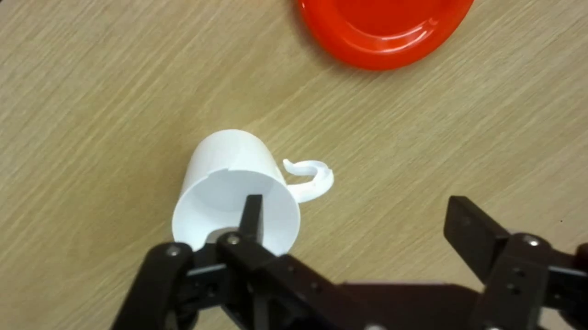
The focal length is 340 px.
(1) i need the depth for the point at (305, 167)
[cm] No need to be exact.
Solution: Around 23 cm.
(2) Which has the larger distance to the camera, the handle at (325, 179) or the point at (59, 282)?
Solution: The point at (59, 282).
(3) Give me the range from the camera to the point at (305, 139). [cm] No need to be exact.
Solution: Around 27 cm.
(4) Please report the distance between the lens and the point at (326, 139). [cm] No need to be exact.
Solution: Around 27 cm.
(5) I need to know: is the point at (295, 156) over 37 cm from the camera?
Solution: No.
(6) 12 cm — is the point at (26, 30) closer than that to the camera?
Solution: No.
